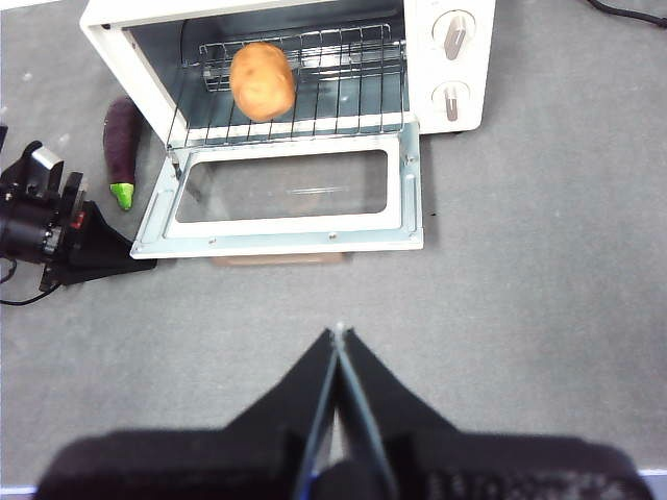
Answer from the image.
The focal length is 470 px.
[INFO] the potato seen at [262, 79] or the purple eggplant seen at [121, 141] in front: the potato
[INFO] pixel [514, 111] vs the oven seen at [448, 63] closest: the oven seen at [448, 63]
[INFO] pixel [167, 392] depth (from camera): 44.7 centimeters
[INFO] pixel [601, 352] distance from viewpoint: 40.6 centimeters
